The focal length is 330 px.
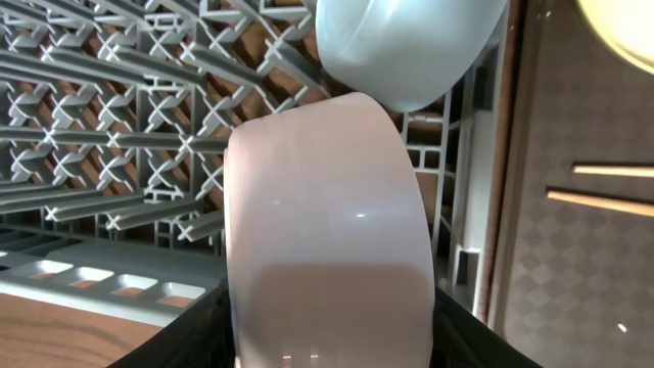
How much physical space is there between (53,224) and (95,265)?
0.355 feet

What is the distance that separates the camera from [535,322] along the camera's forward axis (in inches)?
9.45

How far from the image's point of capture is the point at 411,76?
0.15m

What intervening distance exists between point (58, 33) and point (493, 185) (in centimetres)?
39.4

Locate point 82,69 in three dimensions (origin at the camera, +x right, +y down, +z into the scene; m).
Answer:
(-0.172, -0.080, 0.228)

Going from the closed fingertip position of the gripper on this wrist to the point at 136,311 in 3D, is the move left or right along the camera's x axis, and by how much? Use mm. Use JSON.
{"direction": "left", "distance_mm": 119}

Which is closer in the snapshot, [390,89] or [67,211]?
[390,89]

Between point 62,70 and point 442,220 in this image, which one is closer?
point 442,220

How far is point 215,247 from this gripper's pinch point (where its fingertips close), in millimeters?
211

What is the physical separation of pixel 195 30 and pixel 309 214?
24.3cm

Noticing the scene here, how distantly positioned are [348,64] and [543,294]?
0.700 ft

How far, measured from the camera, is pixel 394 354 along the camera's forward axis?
0.09m

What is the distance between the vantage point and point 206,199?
0.28 metres

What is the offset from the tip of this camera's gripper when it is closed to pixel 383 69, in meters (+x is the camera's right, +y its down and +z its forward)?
(0.026, -0.087, 0.058)

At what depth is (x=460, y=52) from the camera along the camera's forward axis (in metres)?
0.14

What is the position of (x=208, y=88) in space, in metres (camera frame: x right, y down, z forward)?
(-0.102, -0.081, 0.278)

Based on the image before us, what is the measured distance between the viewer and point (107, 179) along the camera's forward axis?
299 mm

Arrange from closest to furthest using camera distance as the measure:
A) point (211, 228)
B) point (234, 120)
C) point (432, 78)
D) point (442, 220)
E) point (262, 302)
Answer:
point (262, 302), point (432, 78), point (211, 228), point (442, 220), point (234, 120)

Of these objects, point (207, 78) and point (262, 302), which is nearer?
point (262, 302)

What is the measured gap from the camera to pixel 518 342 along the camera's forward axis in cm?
24.4

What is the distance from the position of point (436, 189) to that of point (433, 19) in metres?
0.13

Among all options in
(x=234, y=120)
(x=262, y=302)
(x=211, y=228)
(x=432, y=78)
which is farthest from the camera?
(x=234, y=120)

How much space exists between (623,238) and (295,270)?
24.9 centimetres

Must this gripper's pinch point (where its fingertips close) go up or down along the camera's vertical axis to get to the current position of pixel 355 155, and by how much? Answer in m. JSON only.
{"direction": "up", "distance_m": 0.042}

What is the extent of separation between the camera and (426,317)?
0.279ft

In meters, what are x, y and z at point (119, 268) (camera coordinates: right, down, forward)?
(-0.165, 0.066, 0.257)

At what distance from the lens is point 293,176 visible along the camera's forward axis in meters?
0.09
